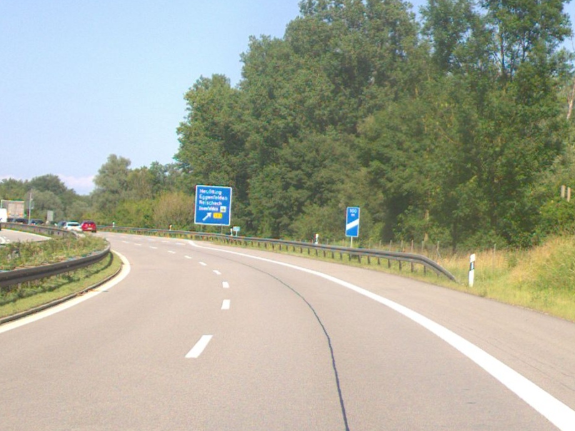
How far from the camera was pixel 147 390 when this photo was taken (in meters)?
20.8

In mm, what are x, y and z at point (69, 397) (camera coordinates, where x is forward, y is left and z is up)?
(19803, 2011, -1671)

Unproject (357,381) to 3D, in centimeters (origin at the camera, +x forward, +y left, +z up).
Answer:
(2186, -71, -169)

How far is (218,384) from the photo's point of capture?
21.7m

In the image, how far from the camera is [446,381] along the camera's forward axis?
21.9 m

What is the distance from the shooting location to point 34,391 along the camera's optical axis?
20.8m

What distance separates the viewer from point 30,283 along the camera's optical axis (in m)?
46.9

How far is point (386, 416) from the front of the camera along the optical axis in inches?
701

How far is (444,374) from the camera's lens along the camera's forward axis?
2304 cm

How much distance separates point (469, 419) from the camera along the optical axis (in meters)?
17.4

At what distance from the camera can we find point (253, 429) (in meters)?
16.7
